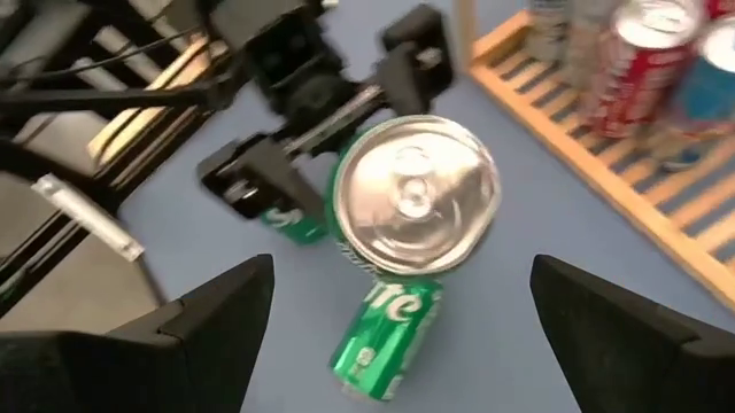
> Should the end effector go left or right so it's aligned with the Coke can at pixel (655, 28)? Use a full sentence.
To line up with the Coke can at pixel (655, 28), the gripper must shift right.
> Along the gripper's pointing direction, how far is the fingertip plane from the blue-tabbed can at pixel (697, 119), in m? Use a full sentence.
The remaining forward travel before the fingers are even with the blue-tabbed can at pixel (697, 119) is 0.193 m.
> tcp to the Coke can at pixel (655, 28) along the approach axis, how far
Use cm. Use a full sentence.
Along the tool axis, the Coke can at pixel (655, 28) sits beyond the tool tip by 21.1 cm.
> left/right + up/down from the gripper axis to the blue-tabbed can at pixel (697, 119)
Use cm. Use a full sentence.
To center the blue-tabbed can at pixel (697, 119) on the tool axis, the gripper moves 24.0 cm to the right and 2.0 cm up.
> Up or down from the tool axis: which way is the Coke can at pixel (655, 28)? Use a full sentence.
To aim directly at the Coke can at pixel (655, 28), the end effector must shift, in its own frame, up.
